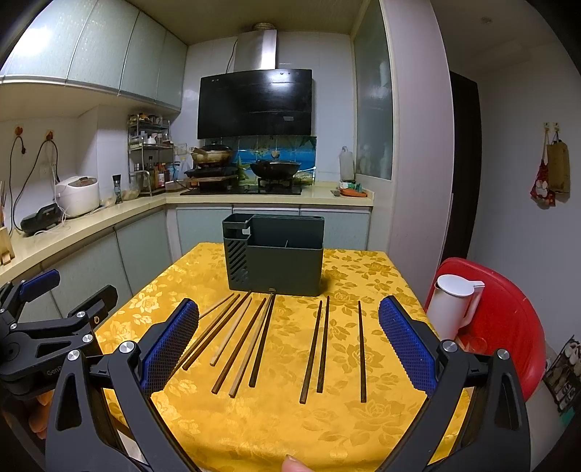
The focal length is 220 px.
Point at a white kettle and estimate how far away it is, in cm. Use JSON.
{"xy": [452, 307], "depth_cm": 49.3}
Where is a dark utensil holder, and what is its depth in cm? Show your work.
Position in the image: (273, 253)
Endpoints: (225, 252), (322, 256)
Size in the image = √((322 - 225)² + (256 - 252)²) = 97 px
Real size ≈ 20.4 cm
Distance from the camera = focal length · real size / size in the image = 220 · 20.4 / 97 = 46.3 cm
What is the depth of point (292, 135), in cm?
143.5
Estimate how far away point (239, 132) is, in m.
1.434
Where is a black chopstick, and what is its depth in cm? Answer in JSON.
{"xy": [313, 345], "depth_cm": 33.6}
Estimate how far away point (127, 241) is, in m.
0.863
